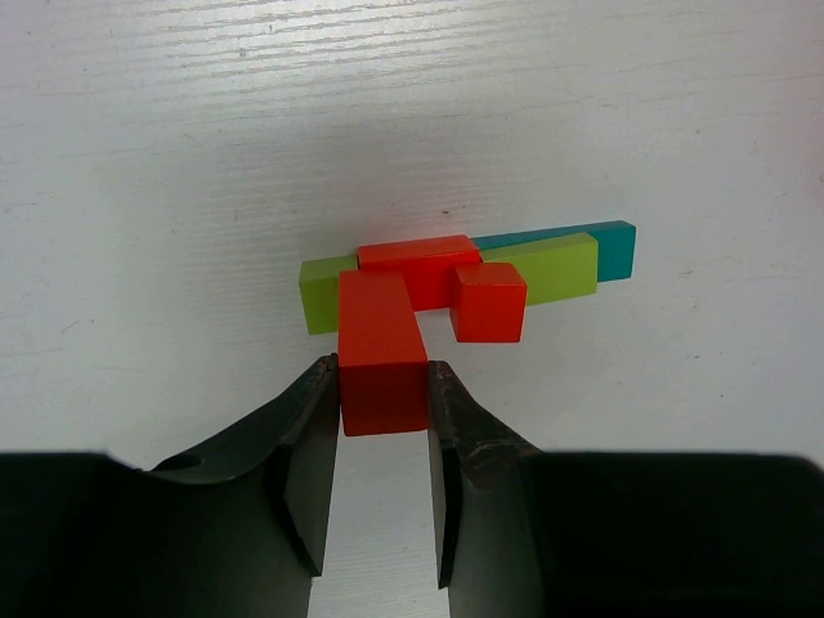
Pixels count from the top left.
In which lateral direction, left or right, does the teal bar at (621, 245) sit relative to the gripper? Right.
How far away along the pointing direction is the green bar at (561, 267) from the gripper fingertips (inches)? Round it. 3in.
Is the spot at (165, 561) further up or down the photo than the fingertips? Down.
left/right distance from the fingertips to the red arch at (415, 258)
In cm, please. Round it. Right by 1cm.
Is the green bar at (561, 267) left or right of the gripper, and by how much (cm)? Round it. Right by 7cm.
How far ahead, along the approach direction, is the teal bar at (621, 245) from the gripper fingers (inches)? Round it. 3in.
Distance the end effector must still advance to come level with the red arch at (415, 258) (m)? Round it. 0.07m.
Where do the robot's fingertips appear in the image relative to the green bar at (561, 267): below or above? Below.
